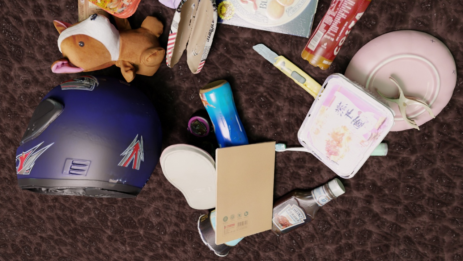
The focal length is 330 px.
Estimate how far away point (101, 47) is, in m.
0.55
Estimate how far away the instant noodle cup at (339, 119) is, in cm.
61.6
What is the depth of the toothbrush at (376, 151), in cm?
69.2
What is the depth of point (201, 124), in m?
0.71
